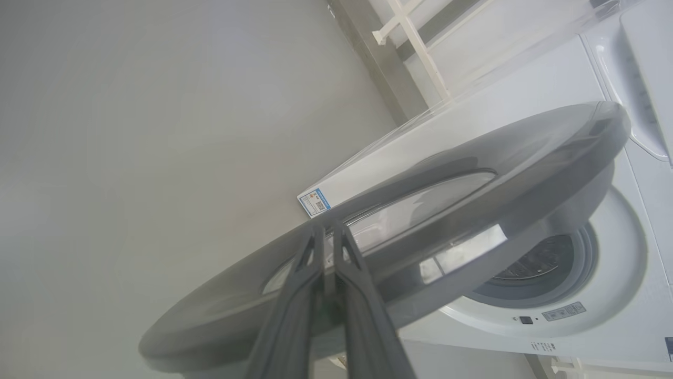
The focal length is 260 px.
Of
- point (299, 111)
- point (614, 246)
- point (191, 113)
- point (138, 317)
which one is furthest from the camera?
point (299, 111)

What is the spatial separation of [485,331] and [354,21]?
4.230ft

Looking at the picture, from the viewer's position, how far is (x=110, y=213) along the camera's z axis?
0.531 m

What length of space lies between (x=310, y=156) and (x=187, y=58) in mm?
478

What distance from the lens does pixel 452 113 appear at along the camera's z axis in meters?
0.433

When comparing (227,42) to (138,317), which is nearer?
(138,317)

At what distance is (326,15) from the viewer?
49.06 inches

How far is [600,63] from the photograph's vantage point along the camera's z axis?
314mm

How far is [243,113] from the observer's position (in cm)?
82.0

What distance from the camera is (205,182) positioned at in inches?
27.01

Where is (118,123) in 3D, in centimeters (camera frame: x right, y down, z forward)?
(-50.9, -18.2, 58.6)

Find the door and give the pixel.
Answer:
(472, 173)

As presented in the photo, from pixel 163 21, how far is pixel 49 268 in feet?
2.308

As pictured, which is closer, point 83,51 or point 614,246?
point 614,246

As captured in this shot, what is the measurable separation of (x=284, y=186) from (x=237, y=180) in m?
0.157

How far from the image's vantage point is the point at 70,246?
473 millimetres

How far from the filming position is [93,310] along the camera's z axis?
46.7cm

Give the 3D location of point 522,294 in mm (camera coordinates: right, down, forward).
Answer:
(398, 200, 540)
